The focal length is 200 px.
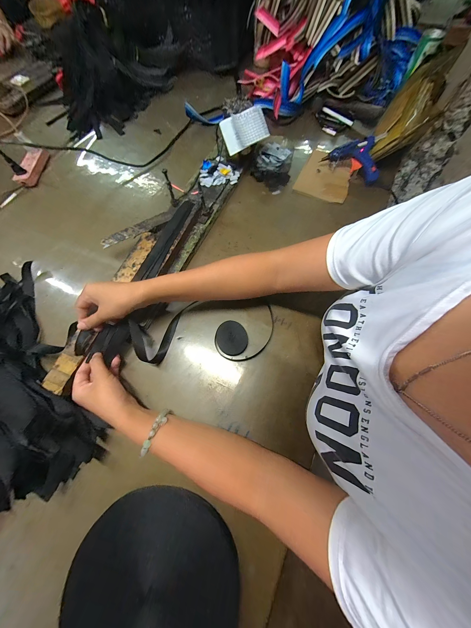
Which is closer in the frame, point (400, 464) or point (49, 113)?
point (400, 464)

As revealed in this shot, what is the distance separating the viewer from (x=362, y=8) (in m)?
0.574

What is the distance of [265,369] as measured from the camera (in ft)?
1.185

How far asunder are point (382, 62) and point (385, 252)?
0.836 metres

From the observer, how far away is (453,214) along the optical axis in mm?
165

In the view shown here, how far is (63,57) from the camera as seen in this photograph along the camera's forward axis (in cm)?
67.5

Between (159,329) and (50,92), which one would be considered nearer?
(159,329)

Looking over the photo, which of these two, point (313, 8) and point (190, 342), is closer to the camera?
point (190, 342)

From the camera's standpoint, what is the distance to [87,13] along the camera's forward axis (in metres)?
0.613

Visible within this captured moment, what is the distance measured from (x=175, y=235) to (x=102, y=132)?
0.526 meters

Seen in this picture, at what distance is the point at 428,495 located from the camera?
141mm

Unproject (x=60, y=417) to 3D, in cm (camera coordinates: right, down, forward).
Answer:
(-24.8, 14.7, 28.7)

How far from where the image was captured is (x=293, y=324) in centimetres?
38.6

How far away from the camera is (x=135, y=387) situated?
349 millimetres

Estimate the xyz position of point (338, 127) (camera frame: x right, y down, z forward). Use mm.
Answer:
(298, -541, 587)

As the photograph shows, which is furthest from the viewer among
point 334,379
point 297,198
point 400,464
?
point 297,198

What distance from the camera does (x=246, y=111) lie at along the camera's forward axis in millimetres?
442

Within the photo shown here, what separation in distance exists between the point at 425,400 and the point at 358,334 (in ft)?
0.273

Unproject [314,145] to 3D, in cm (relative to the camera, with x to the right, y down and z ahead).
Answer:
(24.2, -51.7, 62.1)

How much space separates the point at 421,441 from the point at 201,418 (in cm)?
27.3

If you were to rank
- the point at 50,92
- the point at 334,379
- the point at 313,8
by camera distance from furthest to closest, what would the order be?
the point at 50,92 → the point at 313,8 → the point at 334,379

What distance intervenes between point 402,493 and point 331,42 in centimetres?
100.9

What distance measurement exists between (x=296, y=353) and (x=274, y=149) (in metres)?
0.508
